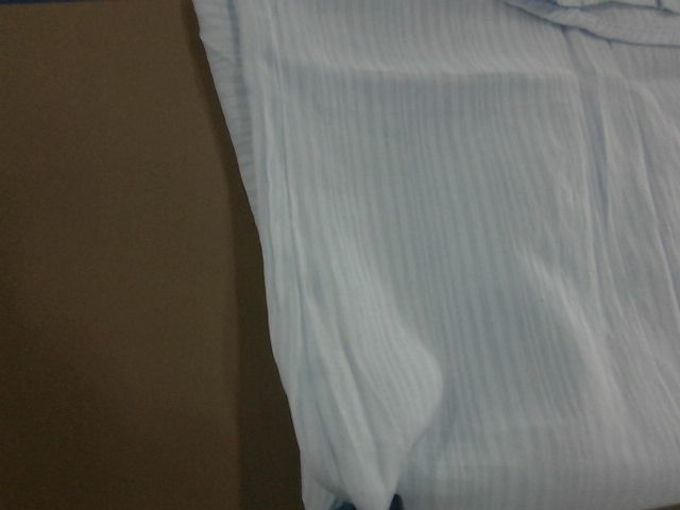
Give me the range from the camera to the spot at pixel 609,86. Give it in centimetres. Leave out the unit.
22.6

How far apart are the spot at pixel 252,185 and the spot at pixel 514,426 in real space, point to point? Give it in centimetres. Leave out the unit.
13.5

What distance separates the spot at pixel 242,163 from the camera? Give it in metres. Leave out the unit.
0.197

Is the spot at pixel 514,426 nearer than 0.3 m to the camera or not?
yes

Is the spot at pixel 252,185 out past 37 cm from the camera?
no

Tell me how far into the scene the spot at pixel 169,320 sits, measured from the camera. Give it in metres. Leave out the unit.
0.181

